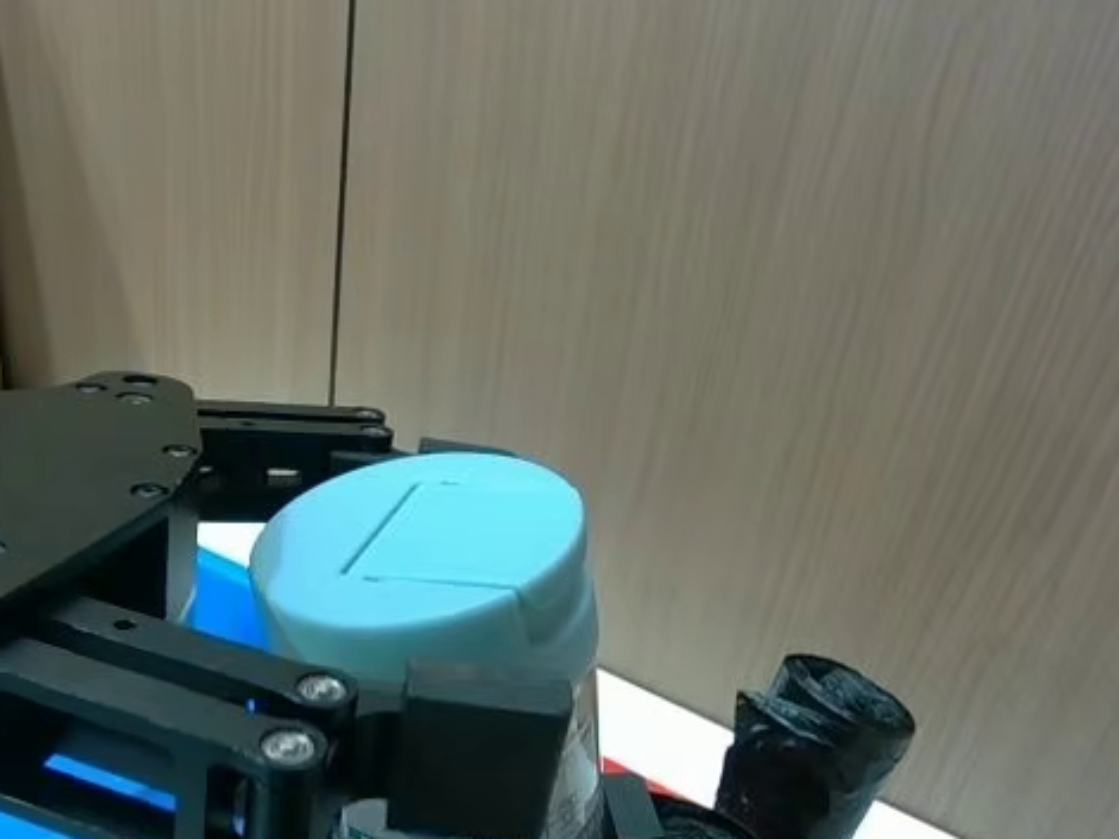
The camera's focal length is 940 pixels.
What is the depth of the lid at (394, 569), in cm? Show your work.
Physical size ≈ 4.2 cm
Opposite edges: (253, 573), (585, 564)
Size in pixels = sqrt((585 - 253)^2 + (573 - 564)^2) = 332 px
Distance = focal length * physical size / size in pixels = 940 * 4.2 / 332 = 11.9 cm
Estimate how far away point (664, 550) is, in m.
0.546
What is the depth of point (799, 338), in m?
0.462
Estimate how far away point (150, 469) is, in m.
0.132
